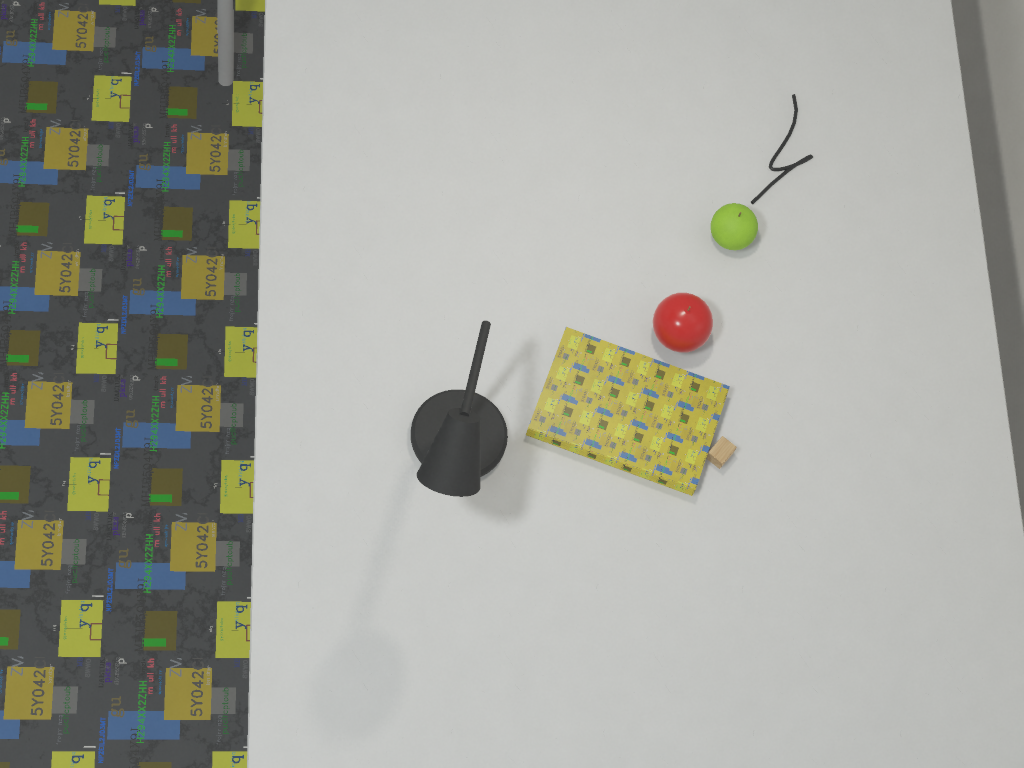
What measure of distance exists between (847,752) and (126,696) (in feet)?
4.26

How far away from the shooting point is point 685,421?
9.427 feet

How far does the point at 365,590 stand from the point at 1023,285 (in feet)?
3.77

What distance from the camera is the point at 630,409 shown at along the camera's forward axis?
2.87 meters

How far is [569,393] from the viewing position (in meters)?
2.87

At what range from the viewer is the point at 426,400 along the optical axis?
2852 millimetres

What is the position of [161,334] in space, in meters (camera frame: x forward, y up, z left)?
(3.742, 0.088, 0.623)

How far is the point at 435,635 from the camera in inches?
107.51

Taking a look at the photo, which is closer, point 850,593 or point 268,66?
point 850,593

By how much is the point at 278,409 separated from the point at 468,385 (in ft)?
1.21

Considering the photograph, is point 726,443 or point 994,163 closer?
point 726,443

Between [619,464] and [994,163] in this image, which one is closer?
[619,464]

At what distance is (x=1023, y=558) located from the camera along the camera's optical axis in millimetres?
2876

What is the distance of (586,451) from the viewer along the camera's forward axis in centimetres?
284.4

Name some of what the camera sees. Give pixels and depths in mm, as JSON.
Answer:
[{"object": "book", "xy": [628, 411], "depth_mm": 2869}]

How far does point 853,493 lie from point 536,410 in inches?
17.73

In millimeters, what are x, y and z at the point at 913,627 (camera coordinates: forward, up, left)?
(2815, -325, -536)

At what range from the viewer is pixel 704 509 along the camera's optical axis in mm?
2849
